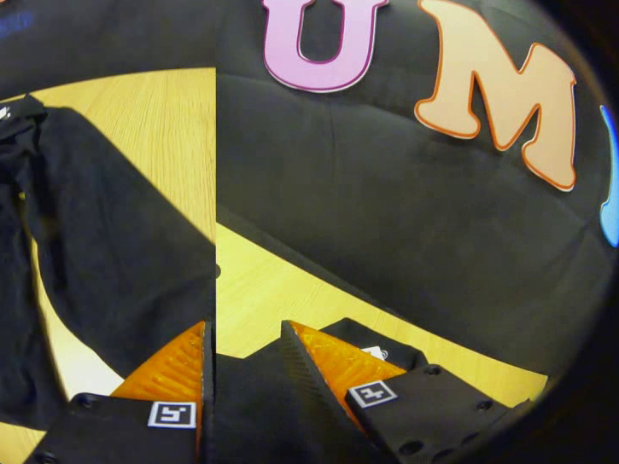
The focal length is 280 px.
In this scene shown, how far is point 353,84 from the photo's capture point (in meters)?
0.404

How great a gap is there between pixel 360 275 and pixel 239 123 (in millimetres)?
368

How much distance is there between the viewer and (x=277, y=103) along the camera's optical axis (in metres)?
0.412

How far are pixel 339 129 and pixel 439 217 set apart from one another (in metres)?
0.256

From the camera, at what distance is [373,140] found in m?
0.440

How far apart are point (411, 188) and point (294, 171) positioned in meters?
0.212

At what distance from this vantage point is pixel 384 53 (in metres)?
0.389

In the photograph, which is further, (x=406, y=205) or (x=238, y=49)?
(x=406, y=205)

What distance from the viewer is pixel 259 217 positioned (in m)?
0.465

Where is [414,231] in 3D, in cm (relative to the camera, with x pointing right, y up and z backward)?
(19.9, 0.1, -50.0)

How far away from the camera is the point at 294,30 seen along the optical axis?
37.0 centimetres

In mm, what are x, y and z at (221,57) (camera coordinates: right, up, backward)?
(-116, 334, -372)

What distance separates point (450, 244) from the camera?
20.05 inches

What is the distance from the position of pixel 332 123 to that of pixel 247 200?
0.204 m

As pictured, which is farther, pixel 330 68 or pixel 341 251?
pixel 341 251

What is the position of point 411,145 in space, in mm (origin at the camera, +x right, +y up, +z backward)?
(190, 163, -451)

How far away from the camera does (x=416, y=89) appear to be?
1.354 ft

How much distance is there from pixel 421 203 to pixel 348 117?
209mm

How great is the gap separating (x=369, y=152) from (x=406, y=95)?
0.143m

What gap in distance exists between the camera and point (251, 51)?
377 millimetres
